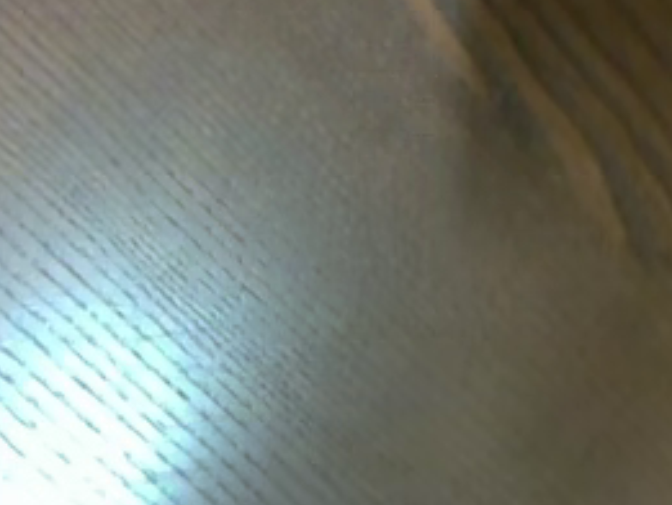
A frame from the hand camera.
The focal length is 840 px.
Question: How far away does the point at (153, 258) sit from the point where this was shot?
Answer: 263 millimeters

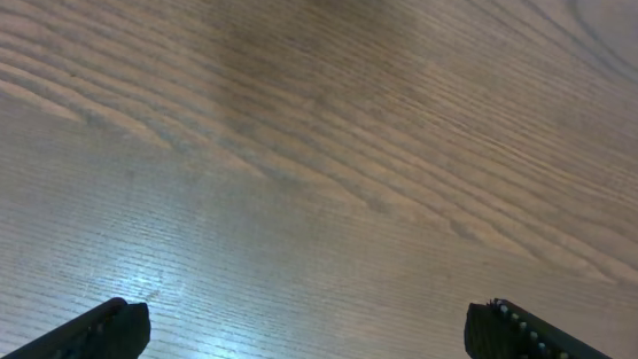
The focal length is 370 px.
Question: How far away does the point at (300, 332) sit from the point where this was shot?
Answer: 301 millimeters

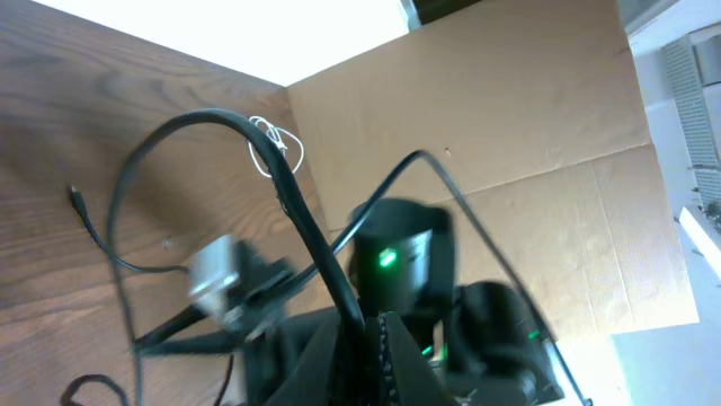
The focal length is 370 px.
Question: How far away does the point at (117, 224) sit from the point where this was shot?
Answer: 435 millimeters

